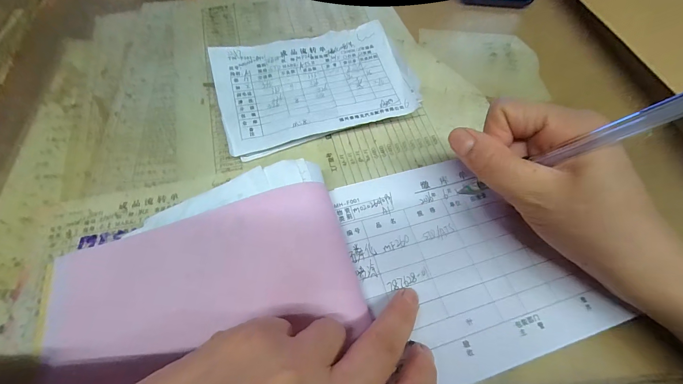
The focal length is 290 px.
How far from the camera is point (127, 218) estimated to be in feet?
0.648

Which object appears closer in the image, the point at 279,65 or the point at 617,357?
the point at 617,357

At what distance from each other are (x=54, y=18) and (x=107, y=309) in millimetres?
283

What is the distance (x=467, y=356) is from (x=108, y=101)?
0.316m

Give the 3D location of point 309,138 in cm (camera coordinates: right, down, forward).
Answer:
(-2.4, -4.0, 21.8)

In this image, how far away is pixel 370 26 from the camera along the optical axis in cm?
26.5

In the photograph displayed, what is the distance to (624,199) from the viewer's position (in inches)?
5.50

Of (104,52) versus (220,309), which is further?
(104,52)

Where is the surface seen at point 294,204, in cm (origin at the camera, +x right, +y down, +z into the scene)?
(-2.8, 0.8, 17.3)

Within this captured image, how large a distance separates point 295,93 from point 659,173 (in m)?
0.300

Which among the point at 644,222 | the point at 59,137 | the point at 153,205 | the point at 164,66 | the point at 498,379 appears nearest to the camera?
the point at 644,222

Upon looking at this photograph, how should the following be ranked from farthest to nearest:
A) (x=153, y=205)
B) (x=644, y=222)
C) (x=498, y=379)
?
(x=153, y=205) > (x=498, y=379) > (x=644, y=222)

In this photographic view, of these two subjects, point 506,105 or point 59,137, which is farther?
point 59,137

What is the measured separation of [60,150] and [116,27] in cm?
13.3

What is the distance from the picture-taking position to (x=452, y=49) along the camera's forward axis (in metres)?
0.276

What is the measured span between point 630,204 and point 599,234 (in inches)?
0.81

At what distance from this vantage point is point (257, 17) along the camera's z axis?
0.279 m

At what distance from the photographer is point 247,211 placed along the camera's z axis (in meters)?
0.176

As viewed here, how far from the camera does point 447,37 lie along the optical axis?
0.283m

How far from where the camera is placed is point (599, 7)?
0.931 feet

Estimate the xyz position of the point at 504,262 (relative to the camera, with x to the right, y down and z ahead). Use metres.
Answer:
(0.104, 0.045, 0.186)

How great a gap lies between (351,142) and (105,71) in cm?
22.4

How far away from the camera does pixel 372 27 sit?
0.862 feet
